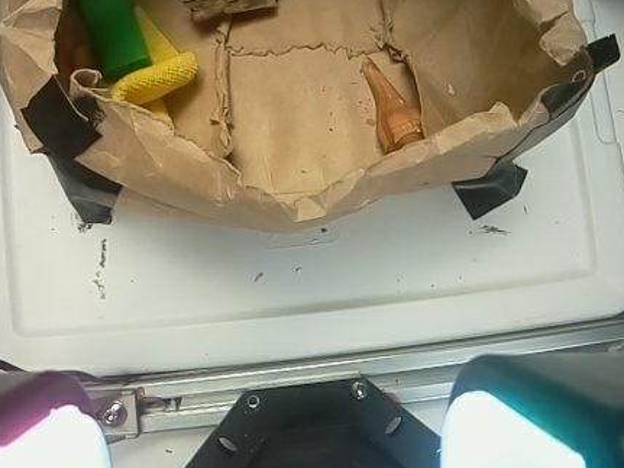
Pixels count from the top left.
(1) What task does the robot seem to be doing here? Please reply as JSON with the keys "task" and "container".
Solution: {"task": "picking up or sorting small objects", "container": "brown paper bag with taped edges"}
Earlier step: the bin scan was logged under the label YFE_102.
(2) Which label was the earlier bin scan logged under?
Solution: The bin scan was logged under the label YFE_102.
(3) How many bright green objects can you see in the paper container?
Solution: There is one bright green object.
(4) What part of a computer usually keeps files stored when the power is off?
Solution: The hard drive or SSD.
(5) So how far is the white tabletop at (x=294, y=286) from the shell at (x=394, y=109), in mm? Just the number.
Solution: 119
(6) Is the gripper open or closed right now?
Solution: The gripper is open, with its two fingers wide apart.
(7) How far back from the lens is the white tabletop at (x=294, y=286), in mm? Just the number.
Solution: 290
